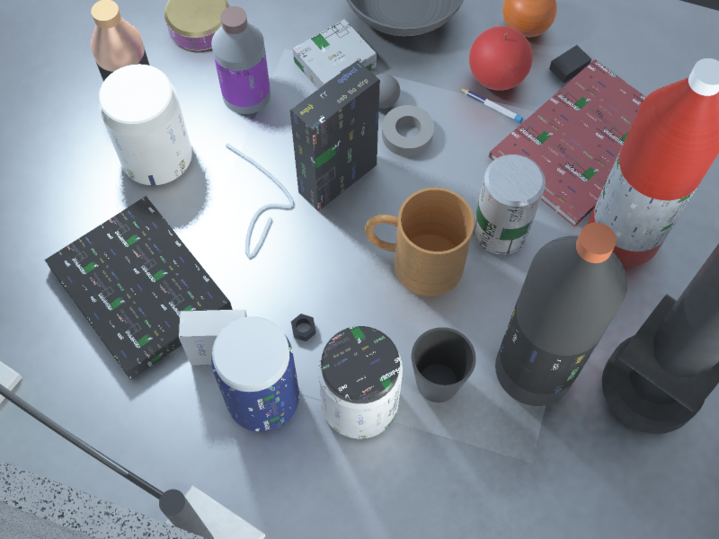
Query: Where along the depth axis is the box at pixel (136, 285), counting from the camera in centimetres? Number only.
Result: 108.7
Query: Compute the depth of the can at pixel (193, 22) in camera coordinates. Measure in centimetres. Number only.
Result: 124.1
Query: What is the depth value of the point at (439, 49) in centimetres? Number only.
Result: 126.6
